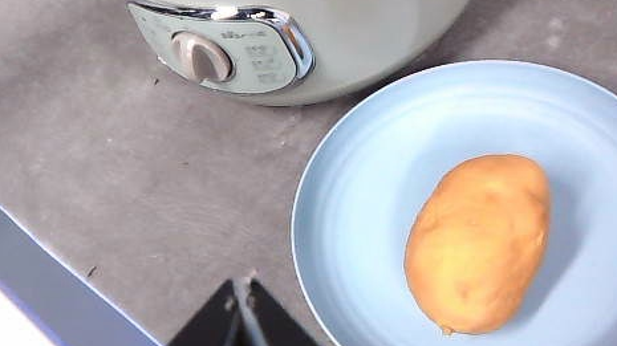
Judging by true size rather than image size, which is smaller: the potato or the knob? knob
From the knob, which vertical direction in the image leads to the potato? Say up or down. down
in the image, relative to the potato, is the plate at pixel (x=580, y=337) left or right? right
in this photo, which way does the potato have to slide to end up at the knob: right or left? left
